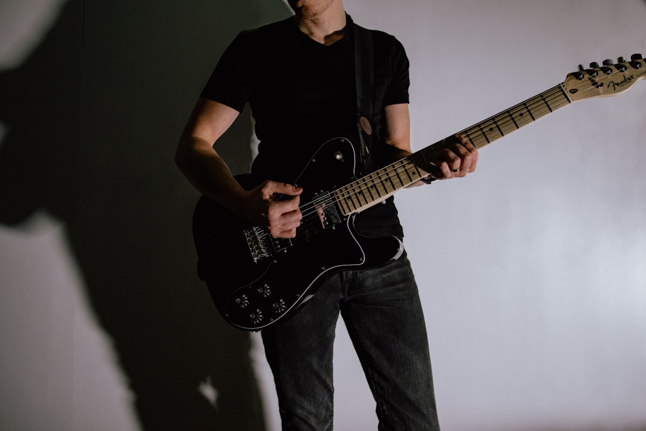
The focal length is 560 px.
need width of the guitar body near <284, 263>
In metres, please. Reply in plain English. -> Width-wise, the guitar body near <284, 263> comes in at 0.340 m.
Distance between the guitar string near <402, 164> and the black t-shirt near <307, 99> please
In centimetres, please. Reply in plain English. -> Going straight from the guitar string near <402, 164> to the black t-shirt near <307, 99> covers 22.5 cm.
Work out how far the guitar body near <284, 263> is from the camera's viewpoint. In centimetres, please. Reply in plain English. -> Seen from the camera, the guitar body near <284, 263> lies at a depth of 103.1 cm.
